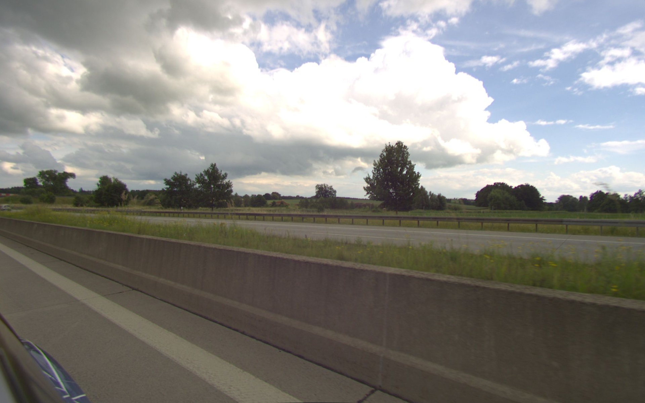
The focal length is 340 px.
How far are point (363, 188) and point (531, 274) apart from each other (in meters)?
37.0

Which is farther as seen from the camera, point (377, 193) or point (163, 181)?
point (163, 181)

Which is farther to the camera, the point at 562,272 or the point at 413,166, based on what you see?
the point at 413,166

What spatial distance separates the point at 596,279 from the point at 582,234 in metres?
17.4

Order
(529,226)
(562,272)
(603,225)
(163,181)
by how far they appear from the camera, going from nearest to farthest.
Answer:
(562,272) → (603,225) → (529,226) → (163,181)

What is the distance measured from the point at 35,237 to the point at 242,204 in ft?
31.8

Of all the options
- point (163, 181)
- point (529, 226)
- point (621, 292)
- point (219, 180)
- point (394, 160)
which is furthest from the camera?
point (163, 181)

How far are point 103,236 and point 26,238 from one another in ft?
29.1

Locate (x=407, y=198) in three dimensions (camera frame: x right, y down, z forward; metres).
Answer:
(9.46, -0.19, 35.11)

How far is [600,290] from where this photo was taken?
6.72 ft

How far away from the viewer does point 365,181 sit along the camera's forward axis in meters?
38.2

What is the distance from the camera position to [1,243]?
549 inches

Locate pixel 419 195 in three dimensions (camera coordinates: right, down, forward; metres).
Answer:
(11.06, -0.53, 36.28)

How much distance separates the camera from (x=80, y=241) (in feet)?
28.1

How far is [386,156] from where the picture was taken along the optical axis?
38.1 metres

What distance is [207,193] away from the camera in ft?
194

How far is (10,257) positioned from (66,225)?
1692 mm

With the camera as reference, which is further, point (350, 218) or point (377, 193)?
point (377, 193)

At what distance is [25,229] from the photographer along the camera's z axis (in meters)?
13.5

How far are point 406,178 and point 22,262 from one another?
102 feet

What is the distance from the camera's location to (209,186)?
5984 cm

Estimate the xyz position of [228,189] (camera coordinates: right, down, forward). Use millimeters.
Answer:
(-16695, -1954, 63205)

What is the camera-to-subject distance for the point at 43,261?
9.22 meters
